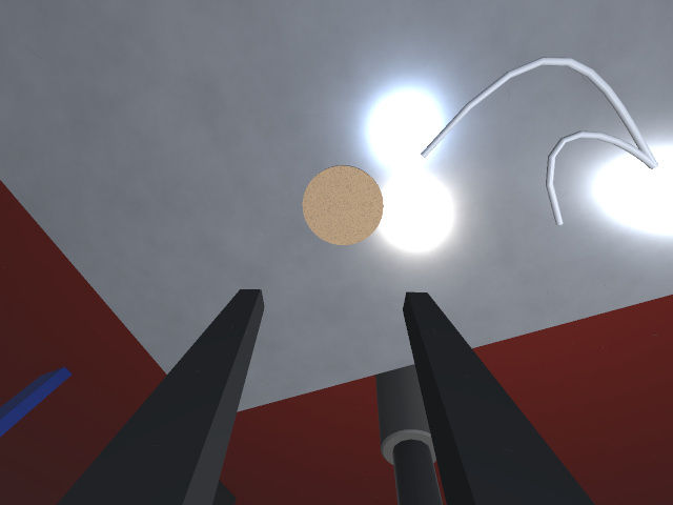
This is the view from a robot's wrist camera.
extra depth of the surface at (567, 457) over the surface at (176, 303): 103.9 cm
further back: the coaster at (343, 205) or the surface at (508, 421): the coaster at (343, 205)
range to the surface at (386, 245): 32.4 cm
range to the surface at (3, 363): 141.4 cm
